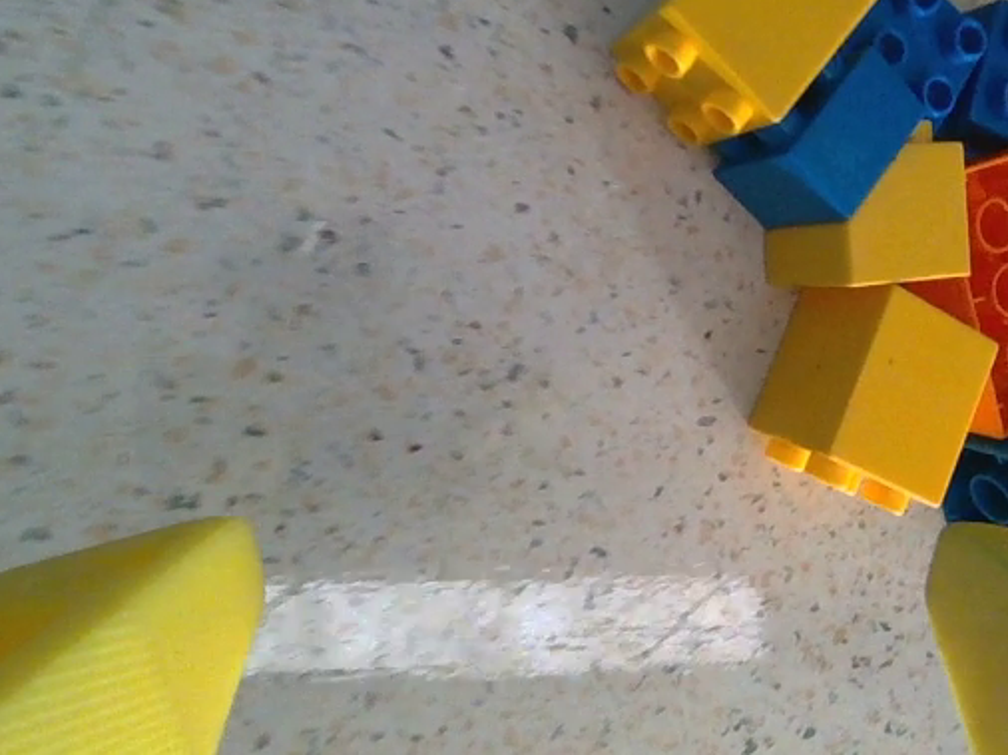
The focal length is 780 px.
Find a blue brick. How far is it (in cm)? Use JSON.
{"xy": [805, 168], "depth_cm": 15.3}
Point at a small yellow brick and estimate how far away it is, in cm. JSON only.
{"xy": [907, 236], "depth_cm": 16.0}
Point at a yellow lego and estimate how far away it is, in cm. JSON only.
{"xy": [761, 16], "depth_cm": 14.8}
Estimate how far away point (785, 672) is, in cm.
18.8
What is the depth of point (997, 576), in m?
0.08
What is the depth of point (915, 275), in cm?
16.1
